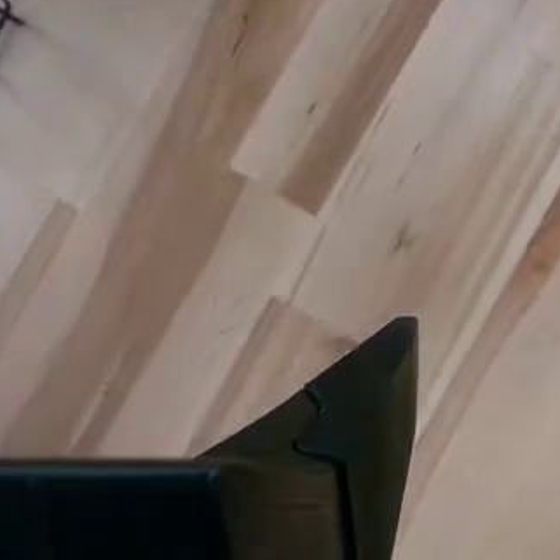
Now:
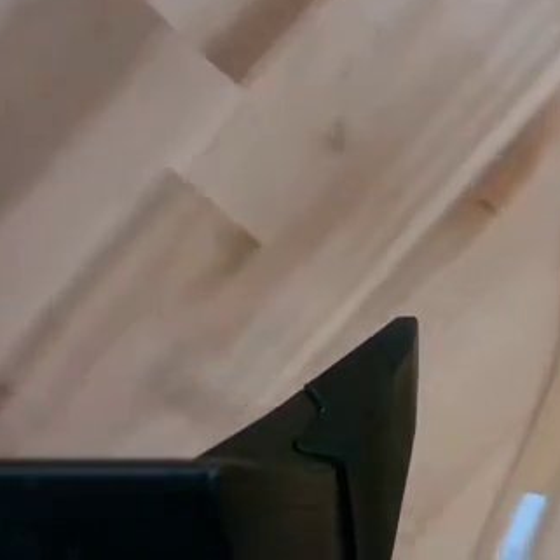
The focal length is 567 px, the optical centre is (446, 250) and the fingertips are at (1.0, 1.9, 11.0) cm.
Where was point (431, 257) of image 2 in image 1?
[505, 321]
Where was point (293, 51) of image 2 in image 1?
[352, 175]
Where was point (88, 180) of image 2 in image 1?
[209, 320]
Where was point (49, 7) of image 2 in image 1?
[157, 192]
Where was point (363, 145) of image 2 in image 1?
[426, 240]
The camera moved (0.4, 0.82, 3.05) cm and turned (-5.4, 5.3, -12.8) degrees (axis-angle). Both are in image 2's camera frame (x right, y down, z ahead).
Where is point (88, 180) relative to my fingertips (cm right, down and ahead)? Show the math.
In image 1: (209, 320)
Lens distortion: small
Corrected for the turn = (209, 320) rotated by (5.4, -5.3, 12.8) degrees = (142, 206)
Shift in x = 142 - 88 = 54 px
Pixels from centre = 142 - 446 = -304 px
Depth = (focal length * move right - pixels from centre * move ahead) / shift = (567 * 0.4 - (-304) * 3.05) / 54 = (226.8 - (-927.2)) / 54 = 1154 / 54 = 21.4 cm
Right of the camera ~ -13.7 cm
Down from the camera ~ -2.6 cm
Offset = (right, down, depth) - fingertips = (-13.7, -2.6, 21.4) - (1.0, 1.9, 11.0) = (-14.7, -4.5, 10.4) cm
Would the fingertips close on that exact spot? no
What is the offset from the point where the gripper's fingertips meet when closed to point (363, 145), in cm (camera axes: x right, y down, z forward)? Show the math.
In image 1: (426, 240)
Lens distortion: small
Corrected for the turn = (426, 240) rotated by (5.4, -5.3, 12.8) degrees = (382, 176)
Shift in y = 176 - 145 = 31 px
Pixels from centre = 176 - 250 = -74 px
Depth = (focal length * move down - pixels from centre * move ahead) / shift = (567 * 0.82 - (-74) * 3.05) / 31 = (464.94 - (-225.7)) / 31 = 690.64 / 31 = 22.3 cm
Right of the camera = (x - centre x) * depth / focal length = (363 - 446) * 22.3 / 567 = -3.3 cm
Down from the camera = (y - centre y) * depth / focal length = (145 - 250) * 22.3 / 567 = -4.1 cm
Offset = (right, down, depth) - fingertips = (-3.3, -4.1, 22.3) - (1.0, 1.9, 11.0) = (-4.3, -6.0, 11.3) cm
Would the fingertips close on that exact spot? no
